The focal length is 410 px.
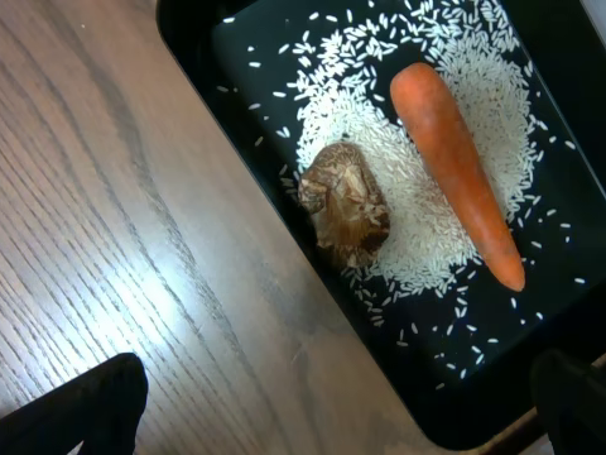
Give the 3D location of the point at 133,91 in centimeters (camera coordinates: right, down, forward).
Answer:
(-9.0, -7.2, 22.6)

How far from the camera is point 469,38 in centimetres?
23.0

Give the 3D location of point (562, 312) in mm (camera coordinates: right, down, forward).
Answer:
(161, 53, 240)

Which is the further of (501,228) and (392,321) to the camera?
(392,321)

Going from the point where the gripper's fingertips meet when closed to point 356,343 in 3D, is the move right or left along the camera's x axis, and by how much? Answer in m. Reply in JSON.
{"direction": "right", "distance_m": 0.024}

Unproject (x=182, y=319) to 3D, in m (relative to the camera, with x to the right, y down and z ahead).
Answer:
(-0.066, 0.051, 0.234)

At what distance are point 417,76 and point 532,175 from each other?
0.318 ft

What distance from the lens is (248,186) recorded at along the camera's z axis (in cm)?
23.1

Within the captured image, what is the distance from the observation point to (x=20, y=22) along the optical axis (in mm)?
222

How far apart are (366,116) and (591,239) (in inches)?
6.32

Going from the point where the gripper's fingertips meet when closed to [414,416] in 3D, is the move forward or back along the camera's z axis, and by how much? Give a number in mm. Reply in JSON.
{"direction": "forward", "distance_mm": 107}

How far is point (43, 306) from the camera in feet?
0.759

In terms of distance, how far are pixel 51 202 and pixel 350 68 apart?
176mm

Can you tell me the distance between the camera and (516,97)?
0.233 m

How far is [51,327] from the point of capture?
0.761ft

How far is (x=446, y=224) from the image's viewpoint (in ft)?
0.761

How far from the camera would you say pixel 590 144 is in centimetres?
23.1

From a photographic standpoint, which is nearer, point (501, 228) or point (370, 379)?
point (501, 228)

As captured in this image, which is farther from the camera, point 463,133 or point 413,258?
point 413,258

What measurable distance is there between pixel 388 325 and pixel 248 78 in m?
0.159

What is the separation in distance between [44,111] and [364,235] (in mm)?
179

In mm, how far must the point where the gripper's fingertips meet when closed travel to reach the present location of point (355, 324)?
136

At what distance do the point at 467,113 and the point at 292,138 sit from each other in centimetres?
10.3

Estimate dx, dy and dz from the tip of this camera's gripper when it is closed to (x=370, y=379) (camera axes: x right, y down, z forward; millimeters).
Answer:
(32, 57, 145)

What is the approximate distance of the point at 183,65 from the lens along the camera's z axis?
212 millimetres
